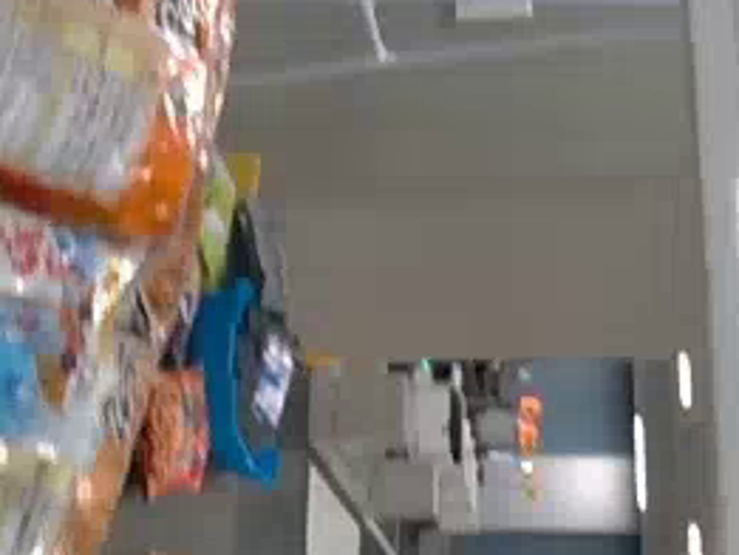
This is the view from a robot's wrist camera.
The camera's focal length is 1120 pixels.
**Question:** What depth would a depth sensor at the camera report for point (12, 499)?
**Answer:** 32.9 centimetres.

**Question:** Is point (92, 83) further away from the camera than point (327, 137)?
**Answer:** no

**Question:** From where this photo was taken, how far away is point (222, 380)?
**Answer:** 154.4 centimetres, roughly.

**Question:** how far is point (327, 137) from point (222, 380) in real life
**Answer:** 45.9 centimetres or so.

